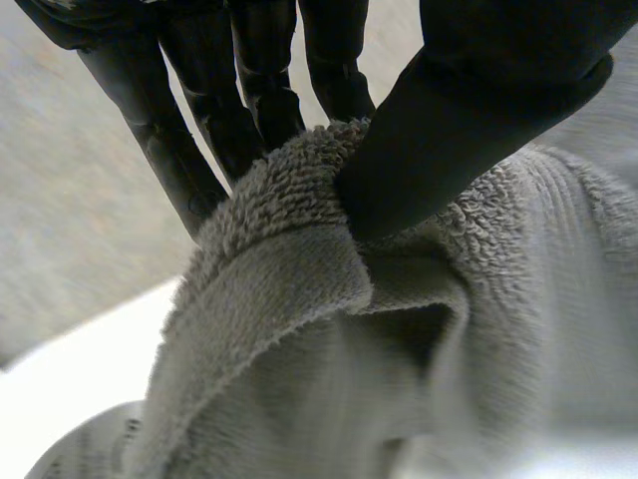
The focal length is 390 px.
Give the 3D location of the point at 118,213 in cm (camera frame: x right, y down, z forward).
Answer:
(-34.5, -5.1, 66.6)

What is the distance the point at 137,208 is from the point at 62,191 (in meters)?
0.11

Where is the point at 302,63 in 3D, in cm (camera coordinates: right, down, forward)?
(-3.2, -32.8, 71.4)

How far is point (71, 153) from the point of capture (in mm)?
618

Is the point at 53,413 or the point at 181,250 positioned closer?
the point at 53,413

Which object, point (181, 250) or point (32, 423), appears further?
point (181, 250)

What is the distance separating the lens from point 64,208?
0.63 m

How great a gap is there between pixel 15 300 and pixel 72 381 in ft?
0.77

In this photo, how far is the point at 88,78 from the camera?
23.64 inches

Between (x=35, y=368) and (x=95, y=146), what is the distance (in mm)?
359

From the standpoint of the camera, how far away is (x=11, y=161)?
1.944ft

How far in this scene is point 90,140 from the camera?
623 millimetres

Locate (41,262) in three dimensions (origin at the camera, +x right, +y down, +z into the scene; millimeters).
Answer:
(-461, 33, 641)

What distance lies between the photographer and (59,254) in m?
0.65

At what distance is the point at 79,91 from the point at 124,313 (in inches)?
14.27

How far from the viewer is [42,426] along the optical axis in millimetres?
444

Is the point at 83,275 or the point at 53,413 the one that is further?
the point at 83,275

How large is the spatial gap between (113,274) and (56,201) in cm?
15.1

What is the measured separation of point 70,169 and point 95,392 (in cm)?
36.2

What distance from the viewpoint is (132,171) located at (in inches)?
25.89

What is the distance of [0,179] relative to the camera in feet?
1.95
